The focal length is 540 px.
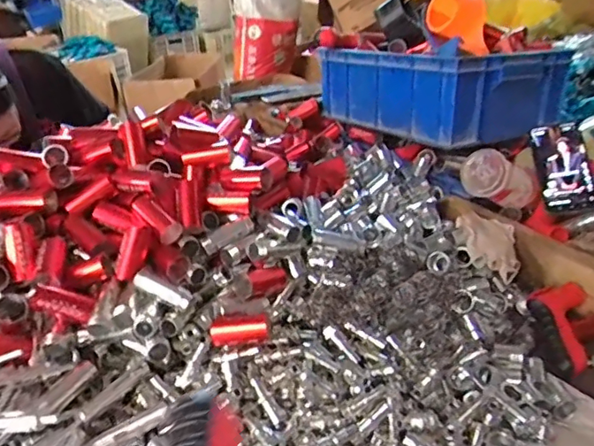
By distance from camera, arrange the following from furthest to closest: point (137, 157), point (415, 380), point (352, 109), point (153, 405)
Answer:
point (352, 109) > point (137, 157) > point (415, 380) > point (153, 405)

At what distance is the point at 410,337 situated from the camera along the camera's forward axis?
621mm

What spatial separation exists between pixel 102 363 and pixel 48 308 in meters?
0.096

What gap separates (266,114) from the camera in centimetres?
127.4

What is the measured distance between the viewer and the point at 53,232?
0.652m

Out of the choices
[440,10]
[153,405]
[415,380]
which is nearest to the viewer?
[153,405]

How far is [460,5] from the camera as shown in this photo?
0.856 metres

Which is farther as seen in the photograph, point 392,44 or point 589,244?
point 392,44

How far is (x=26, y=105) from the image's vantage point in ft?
4.294

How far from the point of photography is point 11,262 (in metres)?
0.586

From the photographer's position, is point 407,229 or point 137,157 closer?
point 137,157

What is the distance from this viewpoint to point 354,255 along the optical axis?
2.293 ft

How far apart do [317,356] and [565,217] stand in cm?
47.4

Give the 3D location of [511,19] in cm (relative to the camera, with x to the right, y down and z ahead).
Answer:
(104.2, -98.6, 261.4)

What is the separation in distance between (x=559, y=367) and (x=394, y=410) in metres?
0.249

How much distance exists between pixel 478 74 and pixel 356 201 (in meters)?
0.264

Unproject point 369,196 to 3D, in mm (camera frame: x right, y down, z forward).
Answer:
(114, -41, 839)

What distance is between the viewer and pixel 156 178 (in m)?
0.684

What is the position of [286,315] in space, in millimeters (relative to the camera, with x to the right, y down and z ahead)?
(-12, 109, 632)

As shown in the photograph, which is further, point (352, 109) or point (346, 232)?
point (352, 109)

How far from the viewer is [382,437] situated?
1.814 feet

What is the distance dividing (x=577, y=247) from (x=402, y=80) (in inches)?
14.87

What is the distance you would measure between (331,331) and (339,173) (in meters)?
0.328
